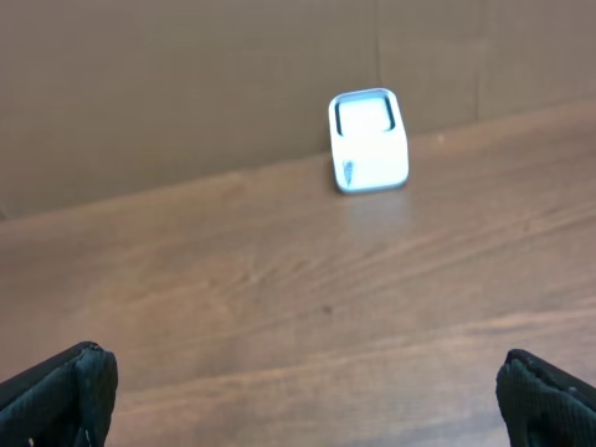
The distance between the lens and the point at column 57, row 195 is 27.2 inches.
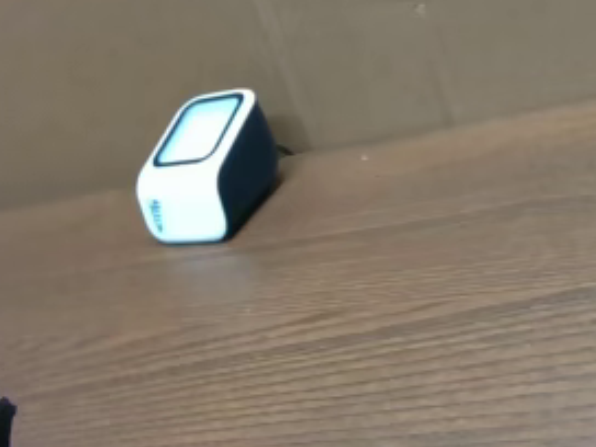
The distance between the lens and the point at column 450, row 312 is 16.2 inches.
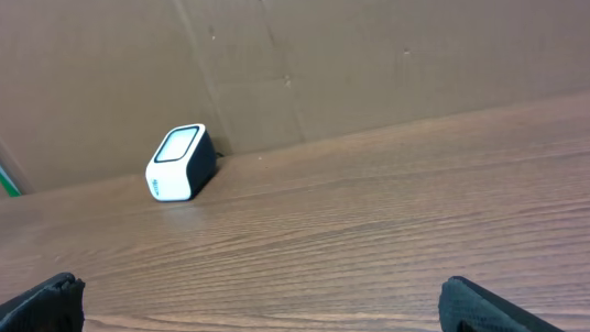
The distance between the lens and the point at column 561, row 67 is 20.8 inches.
